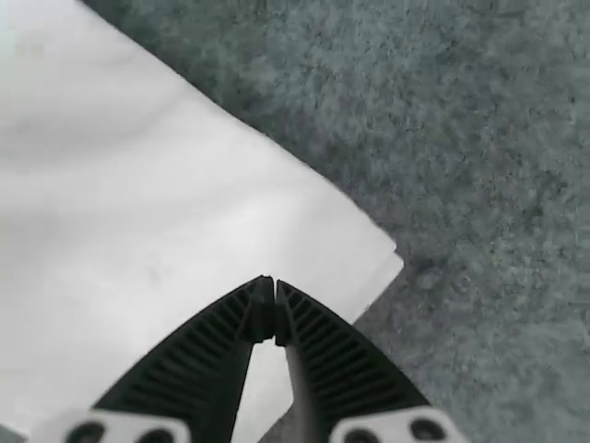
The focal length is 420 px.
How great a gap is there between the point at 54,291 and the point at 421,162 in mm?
163

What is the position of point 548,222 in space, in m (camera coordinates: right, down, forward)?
(0.119, 0.002, 0.195)

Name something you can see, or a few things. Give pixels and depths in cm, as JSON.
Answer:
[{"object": "white shirt", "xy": [138, 184], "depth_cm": 16.8}]

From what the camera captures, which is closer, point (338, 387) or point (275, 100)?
point (338, 387)

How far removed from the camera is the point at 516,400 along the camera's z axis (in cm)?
21.3

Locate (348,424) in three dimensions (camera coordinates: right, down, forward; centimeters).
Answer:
(1.0, 3.6, 7.3)

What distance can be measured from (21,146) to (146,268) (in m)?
0.07

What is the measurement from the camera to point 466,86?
17.7cm

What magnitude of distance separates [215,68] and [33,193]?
8.6cm

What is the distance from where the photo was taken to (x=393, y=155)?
0.590 feet

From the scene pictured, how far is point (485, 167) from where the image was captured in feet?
0.61

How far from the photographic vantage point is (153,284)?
177mm

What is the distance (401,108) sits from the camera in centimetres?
17.6

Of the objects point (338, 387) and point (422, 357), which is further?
point (422, 357)

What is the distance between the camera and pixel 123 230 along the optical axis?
0.17 meters

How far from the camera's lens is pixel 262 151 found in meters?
0.17

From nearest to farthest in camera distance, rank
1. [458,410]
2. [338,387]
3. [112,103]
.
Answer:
1. [338,387]
2. [112,103]
3. [458,410]

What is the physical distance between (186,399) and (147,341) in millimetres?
110
